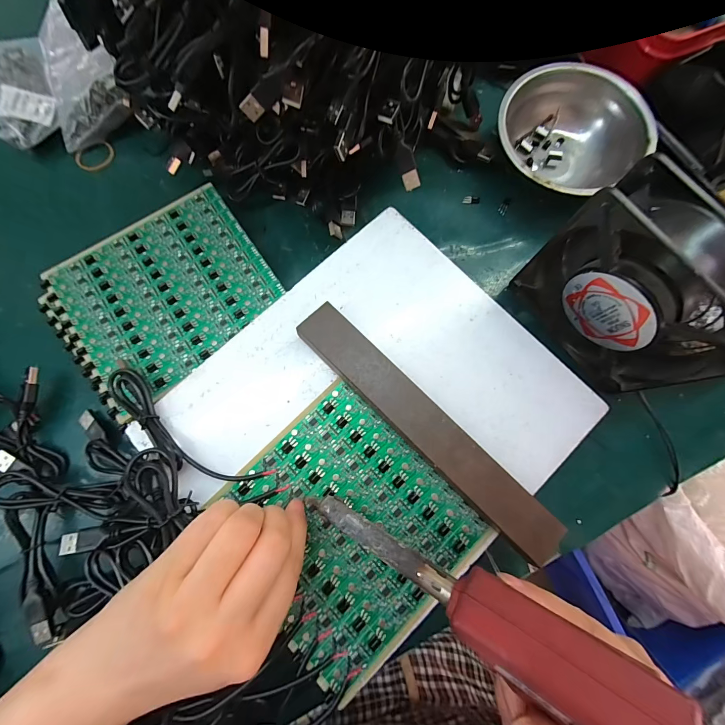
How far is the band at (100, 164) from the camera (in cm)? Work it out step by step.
Edges: (78, 167), (114, 148)
Real span ≈ 3.8 cm
Span in pixels = √((114 - 78)² + (167 - 148)²) = 41 px
Focal length ≈ 340 px
Depth = focal length · real span / span in pixels = 340 · 3.8 / 41 = 31.5 cm
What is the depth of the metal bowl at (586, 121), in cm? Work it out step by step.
Edges: (496, 128), (657, 128)
Real span ≈ 14.1 cm
Span in pixels = 657 - 496 = 161 px
Depth = focal length · real span / span in pixels = 340 · 14.1 / 161 = 29.8 cm
